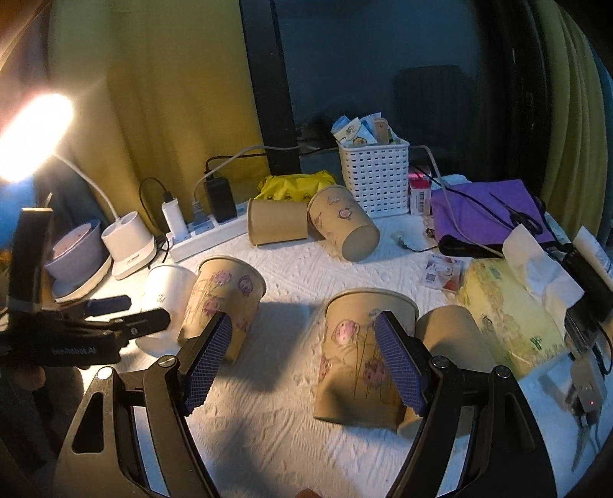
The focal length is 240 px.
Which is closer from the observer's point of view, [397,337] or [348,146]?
[397,337]

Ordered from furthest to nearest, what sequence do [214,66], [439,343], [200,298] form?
[214,66]
[200,298]
[439,343]

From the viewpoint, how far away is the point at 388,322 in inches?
4.02

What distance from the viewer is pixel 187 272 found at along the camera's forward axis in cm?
21.9

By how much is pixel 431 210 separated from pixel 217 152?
0.357 metres

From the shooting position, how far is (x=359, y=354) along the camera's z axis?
12.5 cm

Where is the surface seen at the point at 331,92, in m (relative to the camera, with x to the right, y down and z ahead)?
(0.053, -0.313, 0.389)

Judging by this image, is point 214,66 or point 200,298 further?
point 214,66

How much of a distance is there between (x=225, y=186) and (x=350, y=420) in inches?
13.82

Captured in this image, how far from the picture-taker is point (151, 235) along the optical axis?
393 mm

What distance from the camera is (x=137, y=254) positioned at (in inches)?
13.89

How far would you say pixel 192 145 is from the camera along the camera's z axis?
328 millimetres

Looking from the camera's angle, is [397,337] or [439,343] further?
[439,343]

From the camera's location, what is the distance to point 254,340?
214mm

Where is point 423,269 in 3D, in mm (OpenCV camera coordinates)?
(138, 21, 250)

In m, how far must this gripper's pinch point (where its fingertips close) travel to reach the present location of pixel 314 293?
0.126

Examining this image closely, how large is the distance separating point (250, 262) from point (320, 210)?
0.383 ft

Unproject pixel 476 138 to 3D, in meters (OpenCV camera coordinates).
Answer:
(0.524, -0.344, 0.520)

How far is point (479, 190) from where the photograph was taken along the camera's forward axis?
301 mm

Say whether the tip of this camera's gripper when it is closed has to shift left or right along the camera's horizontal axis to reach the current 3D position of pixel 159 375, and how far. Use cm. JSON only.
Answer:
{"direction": "left", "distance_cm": 5.1}

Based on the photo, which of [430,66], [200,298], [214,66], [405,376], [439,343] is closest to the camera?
[405,376]

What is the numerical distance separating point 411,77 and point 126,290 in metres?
0.722

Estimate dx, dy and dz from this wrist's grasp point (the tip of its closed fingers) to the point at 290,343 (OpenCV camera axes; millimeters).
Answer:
(-14, 48, 77)

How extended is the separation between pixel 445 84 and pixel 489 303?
59.3 cm

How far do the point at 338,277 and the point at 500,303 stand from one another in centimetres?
17.7

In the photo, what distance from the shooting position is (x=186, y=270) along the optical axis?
220 millimetres

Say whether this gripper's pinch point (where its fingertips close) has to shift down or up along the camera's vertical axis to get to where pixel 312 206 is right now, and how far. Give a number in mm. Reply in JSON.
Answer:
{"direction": "up", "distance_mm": 96}
